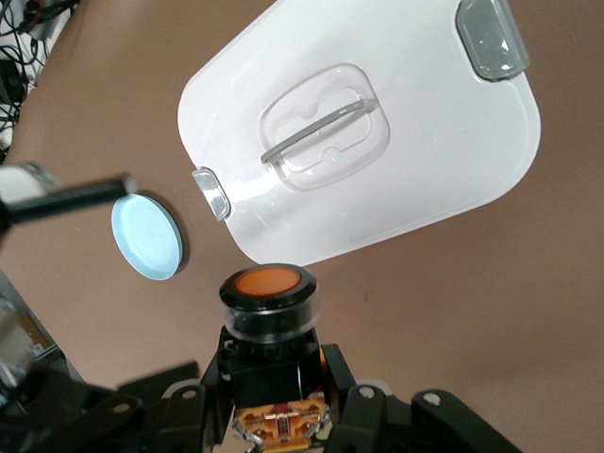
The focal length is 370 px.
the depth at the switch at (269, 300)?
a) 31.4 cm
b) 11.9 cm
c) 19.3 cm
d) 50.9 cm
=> b)
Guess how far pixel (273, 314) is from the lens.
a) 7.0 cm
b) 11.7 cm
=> b)
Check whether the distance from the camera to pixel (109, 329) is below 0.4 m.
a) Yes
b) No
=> b)
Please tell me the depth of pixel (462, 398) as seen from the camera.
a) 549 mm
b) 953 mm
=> a)
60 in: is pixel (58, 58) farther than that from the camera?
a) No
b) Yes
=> a)
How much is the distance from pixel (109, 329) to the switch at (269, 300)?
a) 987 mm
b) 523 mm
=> a)
